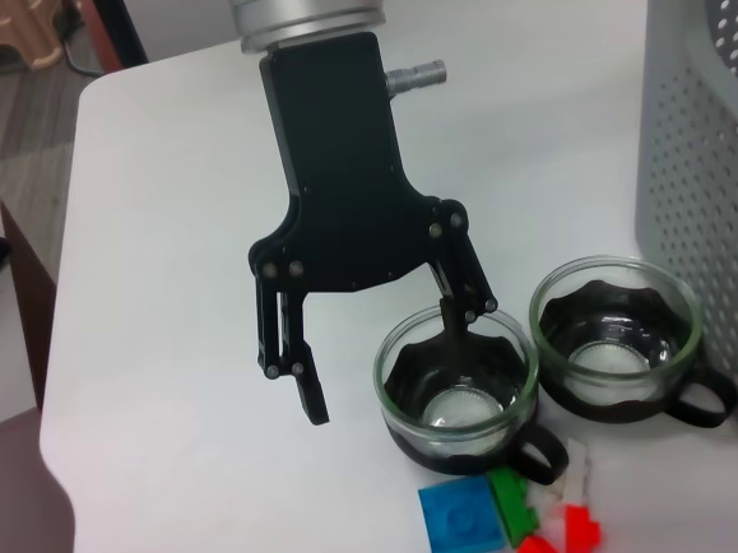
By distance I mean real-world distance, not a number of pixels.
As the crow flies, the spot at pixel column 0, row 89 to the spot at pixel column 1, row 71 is 11.2 centimetres.
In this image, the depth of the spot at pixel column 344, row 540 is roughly 35.8 centimetres.
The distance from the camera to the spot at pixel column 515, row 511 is 34.0 centimetres.
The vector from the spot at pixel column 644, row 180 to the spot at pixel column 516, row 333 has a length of 10.9 centimetres.
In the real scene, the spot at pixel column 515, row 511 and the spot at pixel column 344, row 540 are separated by 8.0 centimetres, point to point.
